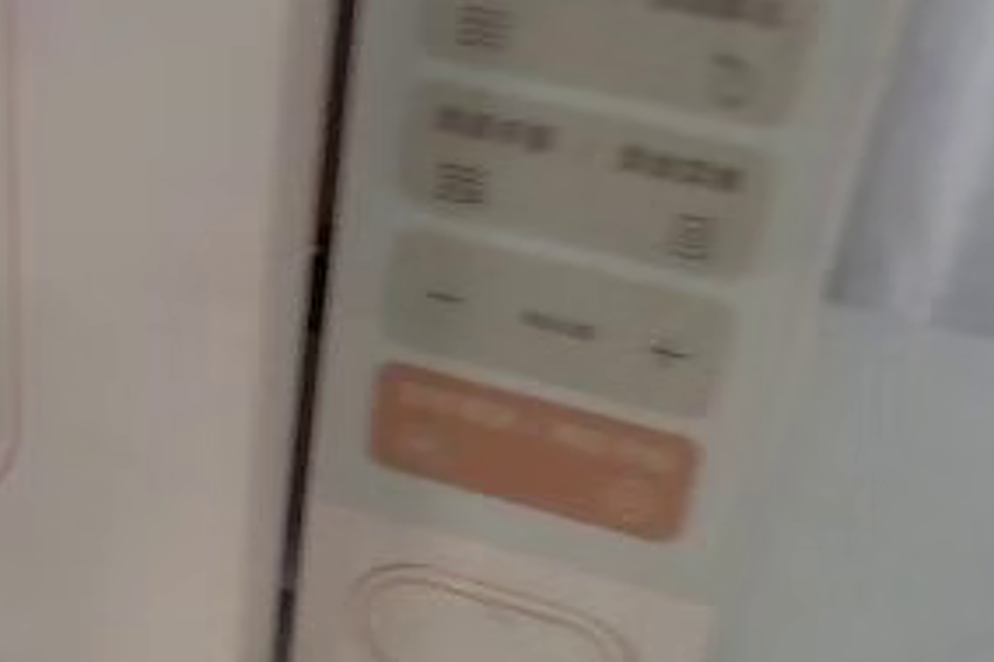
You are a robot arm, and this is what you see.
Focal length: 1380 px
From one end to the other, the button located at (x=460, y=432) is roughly 5.8 cm.
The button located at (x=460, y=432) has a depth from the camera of 24.9 cm.
